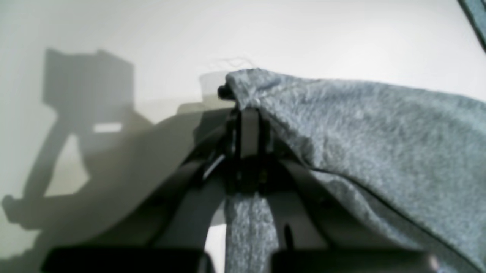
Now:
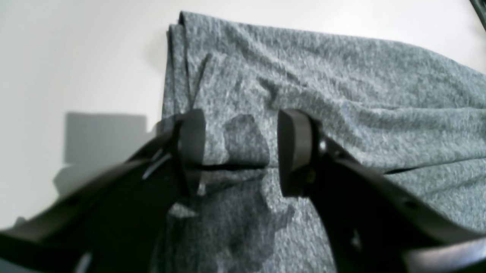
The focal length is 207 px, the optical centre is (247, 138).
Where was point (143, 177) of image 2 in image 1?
on the gripper
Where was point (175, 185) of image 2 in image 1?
on the gripper
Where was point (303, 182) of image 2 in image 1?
on the gripper
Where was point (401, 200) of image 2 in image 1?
on the gripper
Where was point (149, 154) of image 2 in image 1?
on the gripper
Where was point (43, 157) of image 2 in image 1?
out of view
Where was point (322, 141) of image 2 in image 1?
on the gripper
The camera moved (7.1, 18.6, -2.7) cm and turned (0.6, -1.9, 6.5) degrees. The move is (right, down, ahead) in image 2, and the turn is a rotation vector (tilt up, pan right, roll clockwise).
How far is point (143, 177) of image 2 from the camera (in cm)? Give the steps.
Same point in image 1: it moves with the camera, so can't triangulate
Depth by eye: about 7.0 cm
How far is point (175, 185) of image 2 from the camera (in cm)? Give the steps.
Same point in image 1: it moves with the camera, so can't triangulate
Depth by eye: about 9.1 cm
